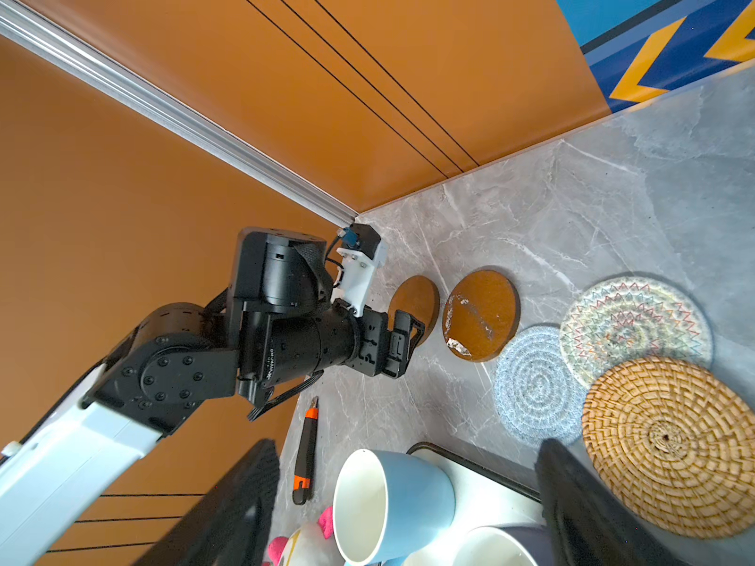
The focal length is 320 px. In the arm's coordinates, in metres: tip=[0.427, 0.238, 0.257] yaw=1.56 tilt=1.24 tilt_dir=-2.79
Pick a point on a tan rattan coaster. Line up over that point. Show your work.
Tan rattan coaster: at (678, 445)
Going straight down, the gripper lands at: (644, 487)
Gap right in the picture ≈ 0.031 m
Gap up in the picture ≈ 0.022 m
Picture right, in the arm's axes = (cos(yaw), sin(yaw)) = (cos(1.56), sin(1.56)) = (0.011, 1.000)
Picture up, in the arm's axes = (-sin(yaw), cos(yaw)) = (-1.000, 0.011)
Move = gap right × picture right + gap up × picture up = 0.031 × (0.011, 1.000) + 0.022 × (-1.000, 0.011) = (-0.022, 0.031) m
New position = tip + move = (0.427, 0.238) + (-0.022, 0.031) = (0.405, 0.269) m
Distance to move = √((-0.022)² + 0.031²) = 0.038 m
Already lined up (within 0.02 m)? 0.038 ≥ 0.02, so no
